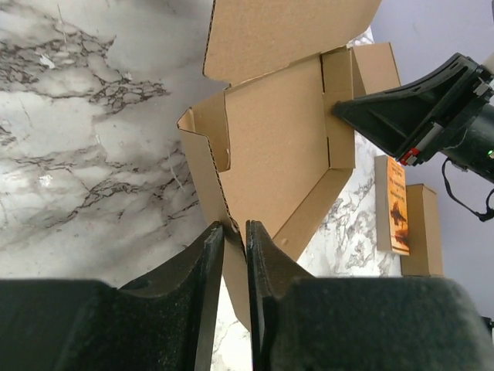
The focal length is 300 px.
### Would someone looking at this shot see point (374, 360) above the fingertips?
No.

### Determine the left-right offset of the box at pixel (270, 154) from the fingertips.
Right by 2.5 centimetres.

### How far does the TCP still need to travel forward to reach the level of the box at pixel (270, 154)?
About 9.7 centimetres.

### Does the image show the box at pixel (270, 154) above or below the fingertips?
Above.

